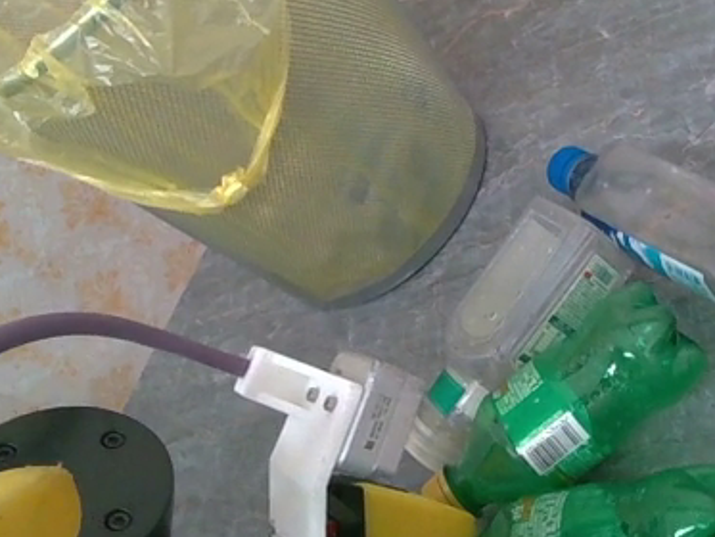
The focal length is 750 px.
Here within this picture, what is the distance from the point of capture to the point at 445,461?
0.415 m

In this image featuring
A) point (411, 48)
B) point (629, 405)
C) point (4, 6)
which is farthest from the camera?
point (4, 6)

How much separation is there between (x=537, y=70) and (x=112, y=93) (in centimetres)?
33.8

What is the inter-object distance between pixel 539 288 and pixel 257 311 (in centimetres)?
30.8

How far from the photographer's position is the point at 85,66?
35.1cm

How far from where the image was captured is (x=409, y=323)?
527 millimetres

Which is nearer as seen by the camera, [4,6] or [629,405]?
[629,405]

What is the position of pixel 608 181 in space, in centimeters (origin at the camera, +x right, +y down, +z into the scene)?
(14.3, -5.0, 41.1)

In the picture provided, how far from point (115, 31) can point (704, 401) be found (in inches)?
13.27

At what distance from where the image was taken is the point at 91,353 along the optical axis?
0.756 meters

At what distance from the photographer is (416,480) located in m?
0.455

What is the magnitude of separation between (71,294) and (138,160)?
36.3 centimetres

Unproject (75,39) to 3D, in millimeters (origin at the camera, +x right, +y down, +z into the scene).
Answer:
(-126, -104, 350)

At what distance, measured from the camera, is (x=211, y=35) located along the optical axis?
36.9 centimetres

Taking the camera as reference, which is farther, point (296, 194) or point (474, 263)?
point (474, 263)

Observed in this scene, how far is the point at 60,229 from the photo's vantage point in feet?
2.392

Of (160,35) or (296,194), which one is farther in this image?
(296,194)

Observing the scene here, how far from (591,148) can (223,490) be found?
35.6 centimetres

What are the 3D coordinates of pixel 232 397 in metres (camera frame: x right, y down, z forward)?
(-0.095, 0.100, 0.609)

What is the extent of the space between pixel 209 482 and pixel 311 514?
1.094 ft

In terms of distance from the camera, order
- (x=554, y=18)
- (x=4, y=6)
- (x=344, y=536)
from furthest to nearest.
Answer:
(x=554, y=18)
(x=4, y=6)
(x=344, y=536)

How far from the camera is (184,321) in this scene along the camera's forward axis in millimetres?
706

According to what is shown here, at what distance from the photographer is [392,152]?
1.587ft
